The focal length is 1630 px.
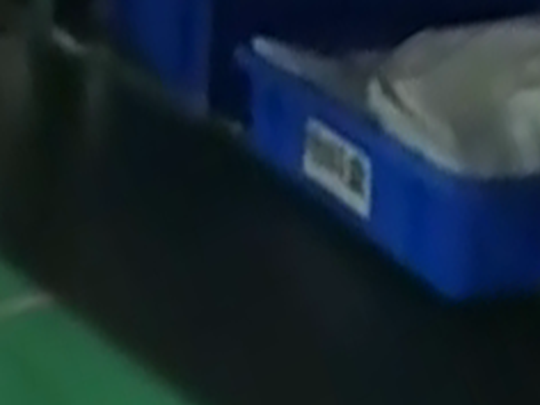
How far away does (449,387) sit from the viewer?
0.91 m

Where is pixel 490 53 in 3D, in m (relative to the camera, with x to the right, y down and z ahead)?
(0.131, -0.088, 0.973)

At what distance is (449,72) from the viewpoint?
97.5 cm

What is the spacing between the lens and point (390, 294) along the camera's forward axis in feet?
2.96

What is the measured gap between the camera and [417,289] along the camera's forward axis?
2.940 ft

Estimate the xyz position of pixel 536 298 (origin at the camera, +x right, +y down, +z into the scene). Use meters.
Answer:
(0.145, 0.053, 0.891)

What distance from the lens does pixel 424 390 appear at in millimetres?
913

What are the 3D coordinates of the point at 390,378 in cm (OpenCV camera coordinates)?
(6.8, 9.9, 91.8)

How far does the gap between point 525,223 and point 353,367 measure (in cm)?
13.2

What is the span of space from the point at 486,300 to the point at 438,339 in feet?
0.12

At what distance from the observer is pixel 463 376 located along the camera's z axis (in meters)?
0.91

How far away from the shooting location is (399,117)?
0.89 meters

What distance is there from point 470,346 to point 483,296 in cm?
3.3

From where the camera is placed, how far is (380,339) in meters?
0.91

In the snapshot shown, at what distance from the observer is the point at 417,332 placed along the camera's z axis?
0.90m
